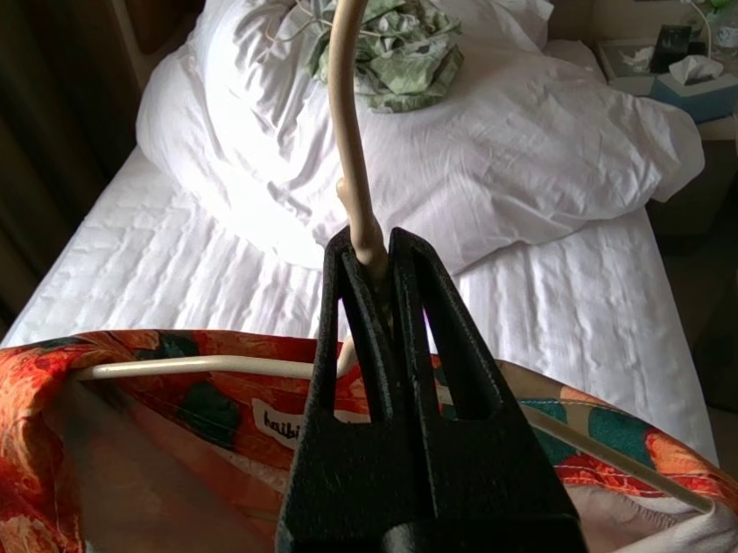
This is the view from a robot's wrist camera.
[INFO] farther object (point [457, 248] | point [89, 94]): point [89, 94]
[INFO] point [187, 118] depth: 1.15 m
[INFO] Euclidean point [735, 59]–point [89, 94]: 2.01 m
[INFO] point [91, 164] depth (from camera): 1.96 m
